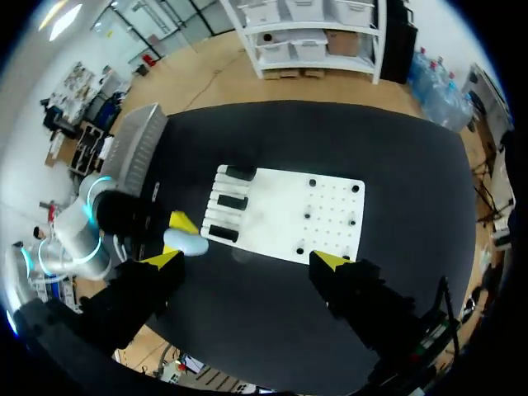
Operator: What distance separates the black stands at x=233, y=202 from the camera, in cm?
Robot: 31.5
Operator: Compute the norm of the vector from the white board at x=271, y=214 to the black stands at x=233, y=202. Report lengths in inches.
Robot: 2.8
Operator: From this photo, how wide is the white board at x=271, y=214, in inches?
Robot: 6.2
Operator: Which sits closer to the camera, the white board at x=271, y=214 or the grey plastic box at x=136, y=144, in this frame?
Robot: white board
